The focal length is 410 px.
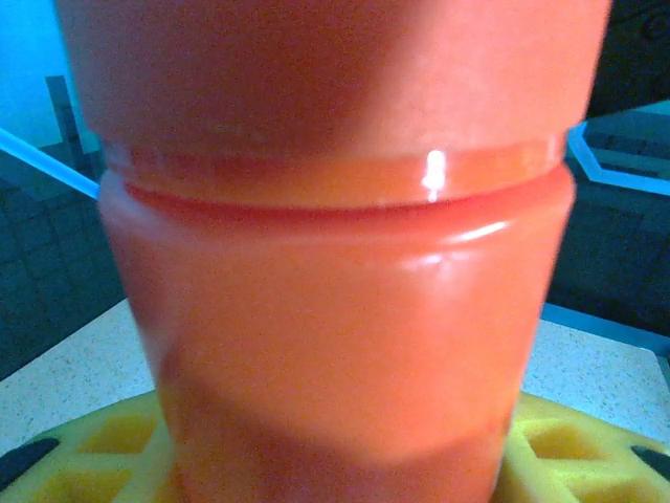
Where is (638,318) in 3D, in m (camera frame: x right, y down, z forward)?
(0.456, 0.101, 0.606)

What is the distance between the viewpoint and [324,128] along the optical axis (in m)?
0.04

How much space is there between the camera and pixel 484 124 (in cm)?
4.0

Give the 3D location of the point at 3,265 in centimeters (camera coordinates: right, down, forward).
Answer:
(-34.0, 1.5, 41.4)

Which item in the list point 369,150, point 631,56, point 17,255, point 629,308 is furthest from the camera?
point 629,308

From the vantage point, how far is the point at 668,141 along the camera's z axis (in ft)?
1.64

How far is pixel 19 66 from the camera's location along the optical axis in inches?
15.11

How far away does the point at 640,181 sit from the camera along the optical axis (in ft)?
1.74

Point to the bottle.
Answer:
[335, 262]

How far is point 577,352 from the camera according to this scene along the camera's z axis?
1.788 feet

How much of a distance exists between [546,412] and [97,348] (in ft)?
1.77

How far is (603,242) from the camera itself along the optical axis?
1.900 ft

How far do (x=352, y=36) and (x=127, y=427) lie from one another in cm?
7.1

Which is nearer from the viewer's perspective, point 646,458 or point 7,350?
point 646,458

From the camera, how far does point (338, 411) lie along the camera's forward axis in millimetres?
47

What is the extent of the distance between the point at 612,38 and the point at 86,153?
0.51 metres

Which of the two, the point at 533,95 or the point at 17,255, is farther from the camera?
the point at 17,255

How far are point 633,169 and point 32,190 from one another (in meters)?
0.72
